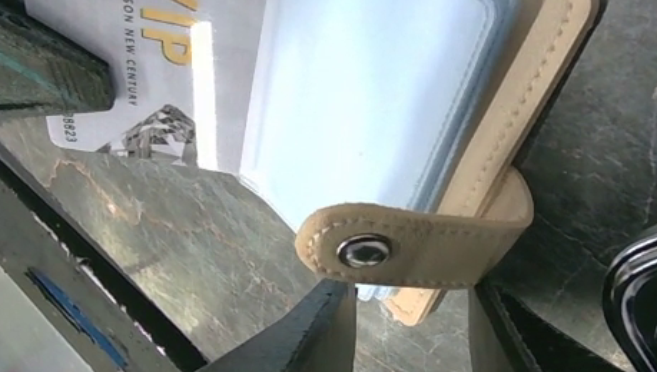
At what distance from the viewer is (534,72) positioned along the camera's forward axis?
10.8 cm

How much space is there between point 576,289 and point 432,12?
0.07m

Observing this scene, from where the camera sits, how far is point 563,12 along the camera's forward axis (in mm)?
102

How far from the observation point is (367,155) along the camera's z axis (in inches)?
5.53

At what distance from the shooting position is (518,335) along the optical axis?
94mm

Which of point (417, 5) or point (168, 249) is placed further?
point (168, 249)

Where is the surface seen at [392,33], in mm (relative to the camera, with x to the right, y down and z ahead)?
(13, -29, 120)

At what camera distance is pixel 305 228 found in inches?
4.18

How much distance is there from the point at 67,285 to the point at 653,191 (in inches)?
14.57

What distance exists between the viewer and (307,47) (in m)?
0.14

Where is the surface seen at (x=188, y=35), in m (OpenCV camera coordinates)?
(-0.032, -0.035, 0.152)

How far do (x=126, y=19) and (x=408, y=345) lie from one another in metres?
0.12

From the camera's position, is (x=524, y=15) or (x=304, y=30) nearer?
(x=524, y=15)

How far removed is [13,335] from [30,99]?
0.48 m

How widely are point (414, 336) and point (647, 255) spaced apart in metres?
0.11

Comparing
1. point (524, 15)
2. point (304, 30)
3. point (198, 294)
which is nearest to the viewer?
point (524, 15)

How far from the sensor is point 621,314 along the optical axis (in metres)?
0.08

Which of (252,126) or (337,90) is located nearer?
(337,90)

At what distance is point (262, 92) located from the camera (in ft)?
0.52

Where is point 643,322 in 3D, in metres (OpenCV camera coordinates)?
(0.041, 0.018, 0.075)

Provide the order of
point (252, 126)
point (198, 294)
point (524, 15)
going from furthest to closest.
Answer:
1. point (198, 294)
2. point (252, 126)
3. point (524, 15)

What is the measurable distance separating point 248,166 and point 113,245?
16.7cm

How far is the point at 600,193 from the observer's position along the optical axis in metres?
0.11
